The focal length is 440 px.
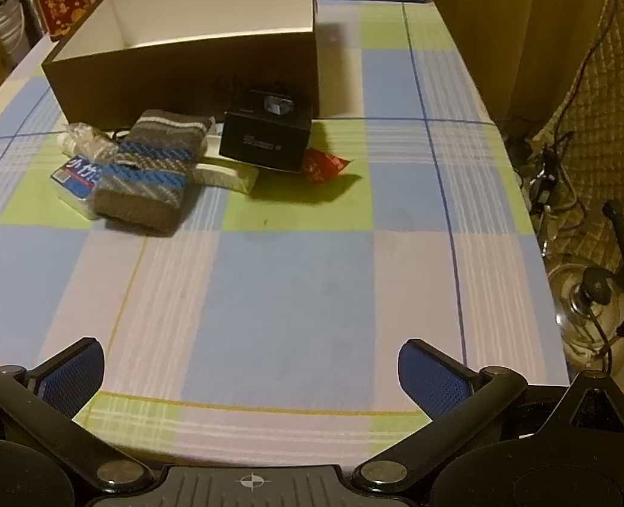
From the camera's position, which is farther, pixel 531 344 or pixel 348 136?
pixel 348 136

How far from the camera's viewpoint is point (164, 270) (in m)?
0.400

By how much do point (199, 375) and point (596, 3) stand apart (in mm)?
1099

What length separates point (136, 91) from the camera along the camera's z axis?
487 millimetres

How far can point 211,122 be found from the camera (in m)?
0.473

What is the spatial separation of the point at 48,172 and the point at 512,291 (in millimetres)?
544

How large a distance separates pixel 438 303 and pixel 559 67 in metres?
0.896

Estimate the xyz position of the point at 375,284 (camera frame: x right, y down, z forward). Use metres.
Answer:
(0.055, 0.027, 0.385)

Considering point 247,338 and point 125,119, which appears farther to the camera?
point 125,119

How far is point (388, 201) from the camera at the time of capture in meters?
0.443

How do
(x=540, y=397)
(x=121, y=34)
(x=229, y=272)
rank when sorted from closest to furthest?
(x=540, y=397) → (x=229, y=272) → (x=121, y=34)

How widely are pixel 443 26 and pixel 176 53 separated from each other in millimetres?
464

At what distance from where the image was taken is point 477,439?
72mm

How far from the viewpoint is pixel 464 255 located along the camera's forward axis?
39.9cm

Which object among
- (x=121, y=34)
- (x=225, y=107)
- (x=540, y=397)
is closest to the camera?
(x=540, y=397)

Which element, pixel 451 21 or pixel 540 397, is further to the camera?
pixel 451 21

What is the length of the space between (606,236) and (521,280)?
1.898ft

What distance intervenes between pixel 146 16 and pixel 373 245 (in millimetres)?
543

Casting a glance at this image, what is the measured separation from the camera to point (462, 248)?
1.326ft

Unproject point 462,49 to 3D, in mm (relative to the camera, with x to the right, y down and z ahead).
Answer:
(349, -447, 893)

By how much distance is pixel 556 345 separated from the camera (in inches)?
13.27

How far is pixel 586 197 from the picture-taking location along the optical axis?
0.846m

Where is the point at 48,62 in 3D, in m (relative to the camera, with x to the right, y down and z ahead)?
(-0.318, -0.235, 0.445)
